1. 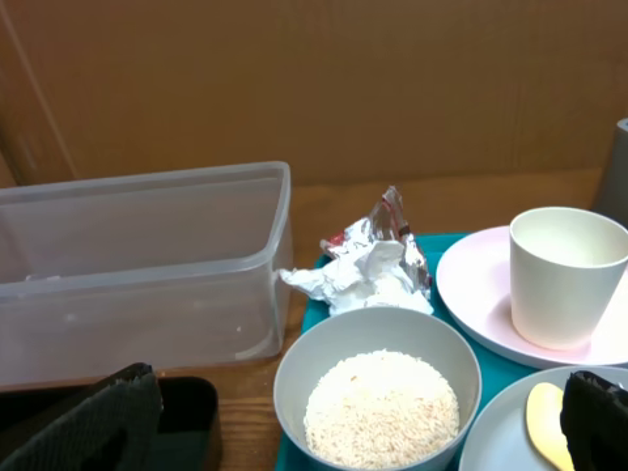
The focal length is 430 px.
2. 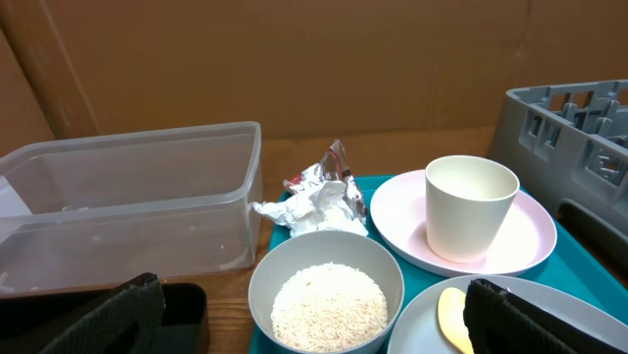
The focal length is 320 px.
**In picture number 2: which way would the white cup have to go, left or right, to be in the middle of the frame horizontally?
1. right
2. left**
2. left

